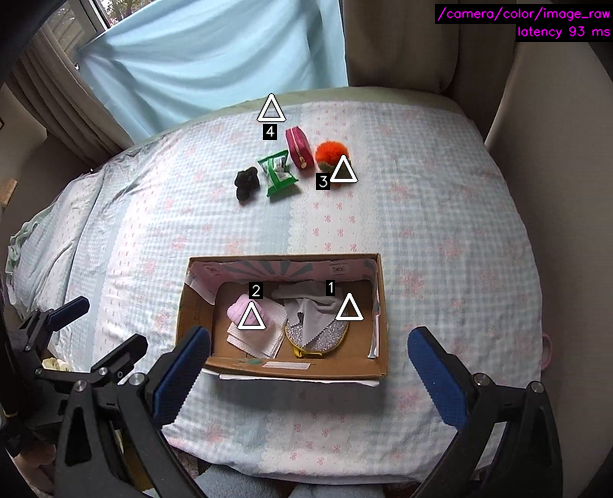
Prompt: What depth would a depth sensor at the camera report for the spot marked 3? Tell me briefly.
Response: Its depth is about 462 millimetres.

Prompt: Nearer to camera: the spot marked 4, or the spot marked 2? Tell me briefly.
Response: That's the spot marked 2.

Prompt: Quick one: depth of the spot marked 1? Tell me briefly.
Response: About 390 millimetres from the camera.

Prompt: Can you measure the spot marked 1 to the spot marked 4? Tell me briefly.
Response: Roughly 664 millimetres in a straight line.

